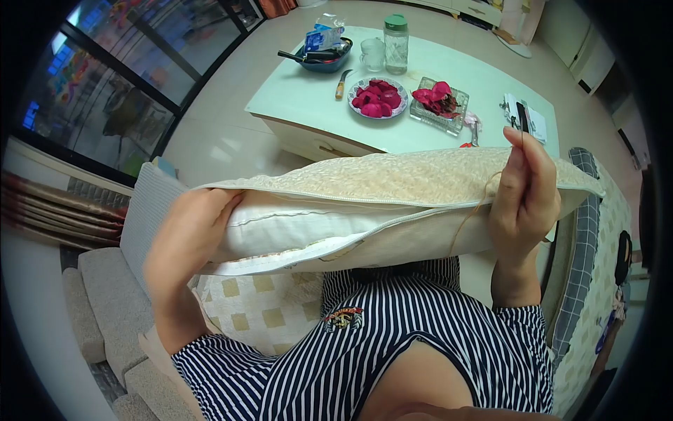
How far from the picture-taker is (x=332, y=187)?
0.676 feet

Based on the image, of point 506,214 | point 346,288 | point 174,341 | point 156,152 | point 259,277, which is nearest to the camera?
point 506,214

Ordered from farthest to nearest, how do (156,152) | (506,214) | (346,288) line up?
1. (156,152)
2. (346,288)
3. (506,214)

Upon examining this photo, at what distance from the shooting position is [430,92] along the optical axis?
550 millimetres

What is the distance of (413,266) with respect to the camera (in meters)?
0.506

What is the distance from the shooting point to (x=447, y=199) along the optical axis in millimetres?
177

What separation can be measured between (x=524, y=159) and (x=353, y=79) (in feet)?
2.510

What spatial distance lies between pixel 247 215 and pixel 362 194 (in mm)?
126

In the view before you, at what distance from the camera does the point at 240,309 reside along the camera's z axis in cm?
63.0

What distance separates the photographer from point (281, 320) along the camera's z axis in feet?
1.996

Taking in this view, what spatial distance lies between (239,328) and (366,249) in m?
0.637

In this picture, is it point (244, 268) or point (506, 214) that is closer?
point (506, 214)

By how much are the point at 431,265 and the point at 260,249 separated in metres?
0.451

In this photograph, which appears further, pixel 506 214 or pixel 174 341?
pixel 174 341

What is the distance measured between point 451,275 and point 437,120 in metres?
0.457

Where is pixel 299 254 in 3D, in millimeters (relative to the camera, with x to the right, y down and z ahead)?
(-27, 36, 204)

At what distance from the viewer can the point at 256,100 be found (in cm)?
77.0

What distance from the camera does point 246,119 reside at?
1.871 m

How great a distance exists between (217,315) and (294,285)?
1.085 feet

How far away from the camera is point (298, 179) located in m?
0.230

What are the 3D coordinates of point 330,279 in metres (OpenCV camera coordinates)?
(0.008, 0.173, 0.583)

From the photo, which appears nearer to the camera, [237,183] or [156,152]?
[237,183]

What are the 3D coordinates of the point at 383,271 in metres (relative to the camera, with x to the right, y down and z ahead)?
(0.140, 0.134, 0.510)
